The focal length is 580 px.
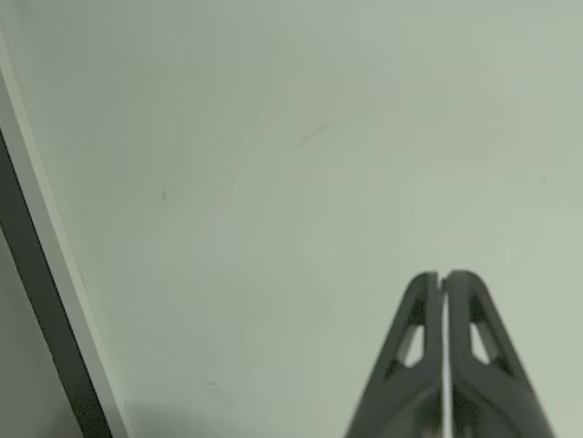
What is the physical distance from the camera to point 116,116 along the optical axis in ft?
2.145

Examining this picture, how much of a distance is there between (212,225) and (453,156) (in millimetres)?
279

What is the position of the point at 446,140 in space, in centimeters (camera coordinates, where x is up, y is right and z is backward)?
(8.1, 15.6, -57.8)

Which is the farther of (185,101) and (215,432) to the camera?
(215,432)

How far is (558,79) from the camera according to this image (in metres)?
0.525

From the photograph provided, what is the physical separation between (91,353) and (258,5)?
1.575 ft

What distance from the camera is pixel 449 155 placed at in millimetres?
583

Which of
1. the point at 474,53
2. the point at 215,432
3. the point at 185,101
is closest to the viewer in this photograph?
the point at 474,53

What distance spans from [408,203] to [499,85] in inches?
6.10

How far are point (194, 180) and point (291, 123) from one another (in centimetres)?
12.8

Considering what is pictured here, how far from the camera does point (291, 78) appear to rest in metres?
0.591

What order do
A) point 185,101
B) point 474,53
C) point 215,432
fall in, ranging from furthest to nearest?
point 215,432, point 185,101, point 474,53

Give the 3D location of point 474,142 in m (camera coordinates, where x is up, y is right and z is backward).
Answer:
(0.079, 0.185, -0.571)

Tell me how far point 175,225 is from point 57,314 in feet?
0.687

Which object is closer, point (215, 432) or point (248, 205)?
point (248, 205)

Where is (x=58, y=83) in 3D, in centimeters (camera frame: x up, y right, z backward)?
(13.6, -22.8, -65.3)

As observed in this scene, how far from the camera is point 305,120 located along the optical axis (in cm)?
60.5

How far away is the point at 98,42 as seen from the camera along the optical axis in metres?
0.623

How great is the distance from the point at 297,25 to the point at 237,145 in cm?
14.0

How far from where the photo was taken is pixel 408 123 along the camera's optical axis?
580mm

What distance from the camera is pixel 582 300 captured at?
0.616 m

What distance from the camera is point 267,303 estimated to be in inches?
28.05

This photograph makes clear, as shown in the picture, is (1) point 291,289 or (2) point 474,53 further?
(1) point 291,289
